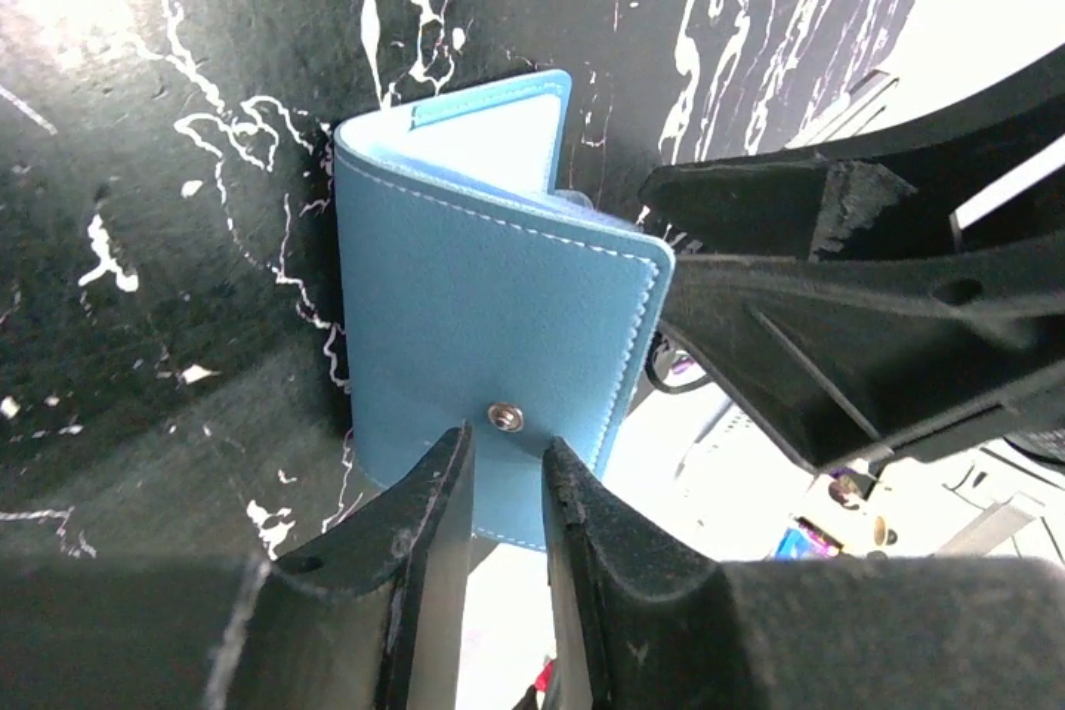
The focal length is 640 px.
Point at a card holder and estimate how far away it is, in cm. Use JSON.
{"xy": [505, 284], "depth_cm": 12.6}
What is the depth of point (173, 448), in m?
0.147
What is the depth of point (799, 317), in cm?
16.3
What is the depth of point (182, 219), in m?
0.120
